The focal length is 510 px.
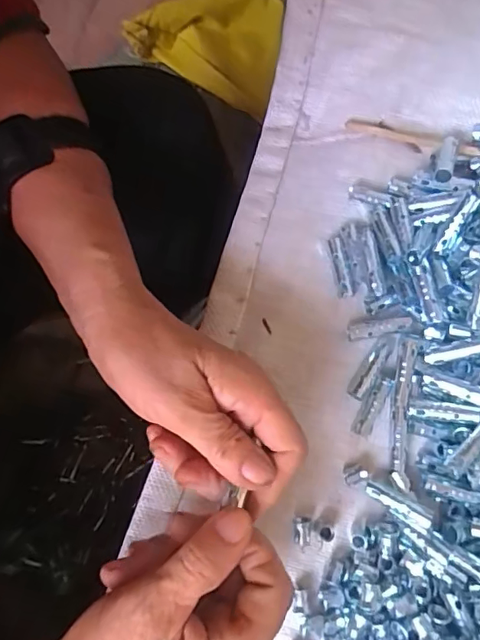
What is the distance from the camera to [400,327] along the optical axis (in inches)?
12.38

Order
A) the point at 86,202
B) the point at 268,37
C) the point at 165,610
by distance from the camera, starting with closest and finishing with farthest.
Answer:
the point at 165,610, the point at 86,202, the point at 268,37

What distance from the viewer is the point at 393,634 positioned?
271mm

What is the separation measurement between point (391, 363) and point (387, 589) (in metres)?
0.12

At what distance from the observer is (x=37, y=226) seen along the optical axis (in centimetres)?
26.9

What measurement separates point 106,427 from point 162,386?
0.44 m

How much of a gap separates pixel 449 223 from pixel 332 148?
0.10m

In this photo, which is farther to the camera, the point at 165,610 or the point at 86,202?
the point at 86,202

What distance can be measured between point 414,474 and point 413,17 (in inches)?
10.42

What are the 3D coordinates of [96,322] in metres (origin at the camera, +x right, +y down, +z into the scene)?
(-0.067, 0.001, 0.240)

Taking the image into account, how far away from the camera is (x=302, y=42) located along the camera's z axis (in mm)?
325

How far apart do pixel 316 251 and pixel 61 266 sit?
0.16 m

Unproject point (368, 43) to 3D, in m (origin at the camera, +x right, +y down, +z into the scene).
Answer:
(0.080, -0.172, 0.316)

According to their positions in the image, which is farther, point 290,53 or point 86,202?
point 290,53

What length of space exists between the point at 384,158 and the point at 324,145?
4.2 cm

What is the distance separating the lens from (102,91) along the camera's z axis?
0.38 metres

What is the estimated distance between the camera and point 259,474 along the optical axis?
23.8cm

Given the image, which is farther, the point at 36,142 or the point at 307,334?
the point at 307,334

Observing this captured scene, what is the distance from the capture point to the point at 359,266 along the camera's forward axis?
0.32m

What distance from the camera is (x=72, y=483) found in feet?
2.04

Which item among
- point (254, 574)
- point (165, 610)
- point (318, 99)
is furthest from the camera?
point (318, 99)

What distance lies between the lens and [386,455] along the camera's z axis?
1.009 feet

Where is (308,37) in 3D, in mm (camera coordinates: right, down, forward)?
(43, -178, 321)
